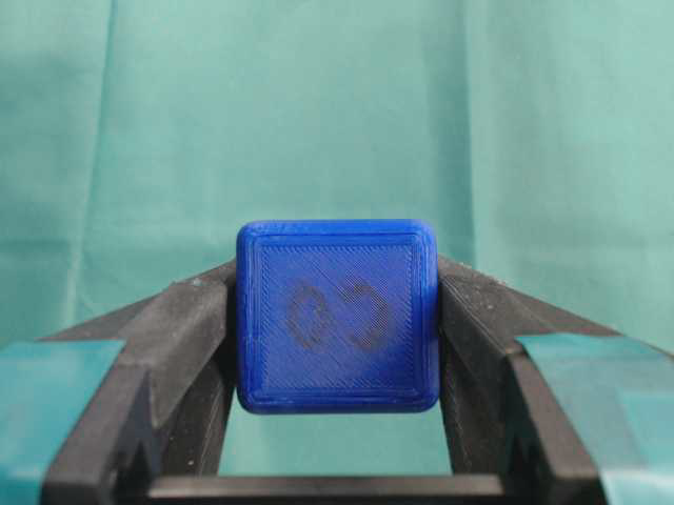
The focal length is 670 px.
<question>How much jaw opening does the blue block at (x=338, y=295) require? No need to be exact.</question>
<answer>4 centimetres</answer>
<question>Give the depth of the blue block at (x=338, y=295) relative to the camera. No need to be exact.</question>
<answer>14 centimetres</answer>
